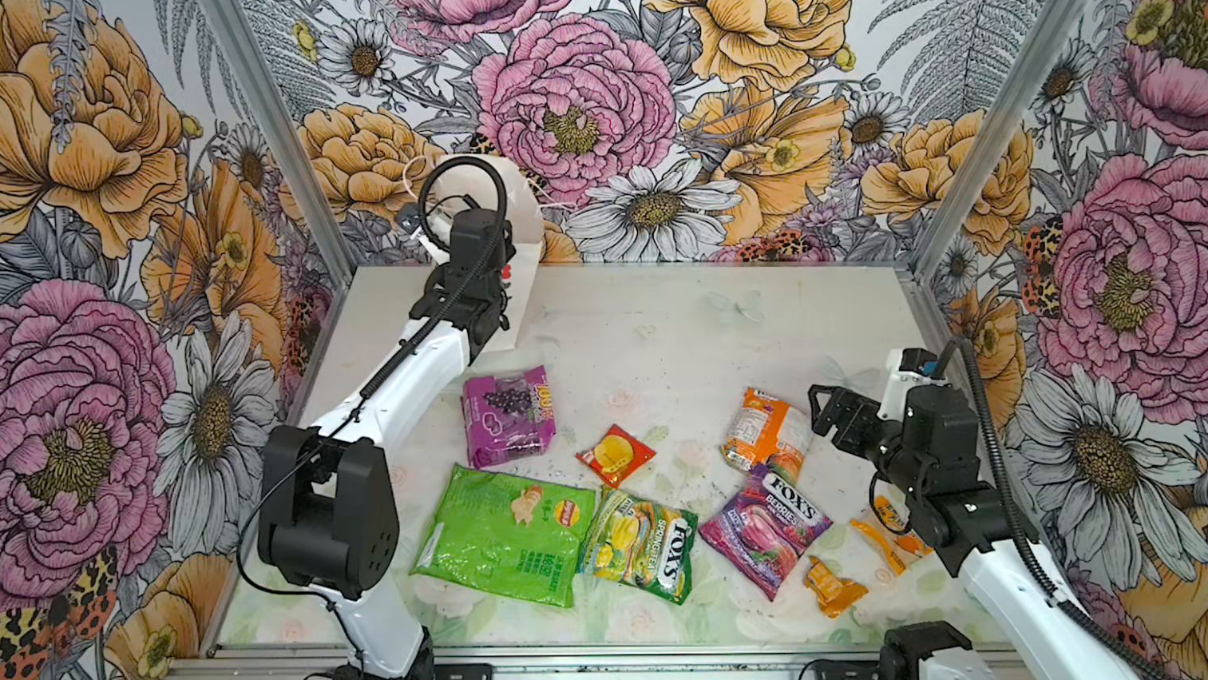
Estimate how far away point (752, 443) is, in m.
0.944
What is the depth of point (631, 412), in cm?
102.2
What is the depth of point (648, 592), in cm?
82.3
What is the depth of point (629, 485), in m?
0.932
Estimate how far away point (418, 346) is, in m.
0.584
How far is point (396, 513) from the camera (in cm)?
51.1
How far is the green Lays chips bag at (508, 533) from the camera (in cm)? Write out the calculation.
Actual span ≈ 22.5 cm
Edge pixels: (431, 516), (584, 550)
Span in pixels = √((584 - 431)² + (550 - 516)²) = 157 px
Focal length ≈ 610 px
Distance = focal length · actual span / span in pixels = 610 · 22.5 / 157 = 87.4 cm
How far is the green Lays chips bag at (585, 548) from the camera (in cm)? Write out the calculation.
Actual span ≈ 17.1 cm
Edge pixels: (573, 608), (597, 489)
Span in pixels = √((597 - 573)² + (608 - 489)²) = 121 px
Distance = focal length · actual span / span in pixels = 610 · 17.1 / 121 = 86.2 cm
